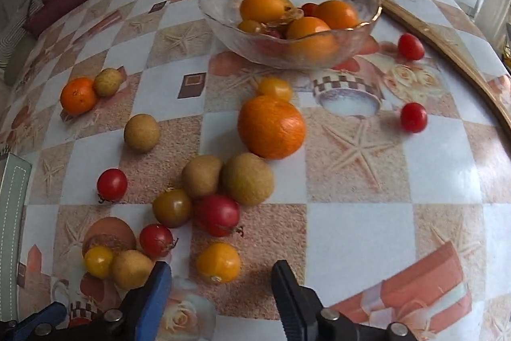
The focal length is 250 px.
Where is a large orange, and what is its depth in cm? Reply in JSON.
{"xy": [271, 127], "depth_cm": 11.5}
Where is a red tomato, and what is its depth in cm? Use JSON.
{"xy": [412, 115], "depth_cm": 10.8}
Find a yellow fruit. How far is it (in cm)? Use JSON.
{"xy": [98, 260], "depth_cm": 14.0}
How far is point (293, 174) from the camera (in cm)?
13.6
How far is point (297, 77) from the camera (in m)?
0.151
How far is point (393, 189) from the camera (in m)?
0.117
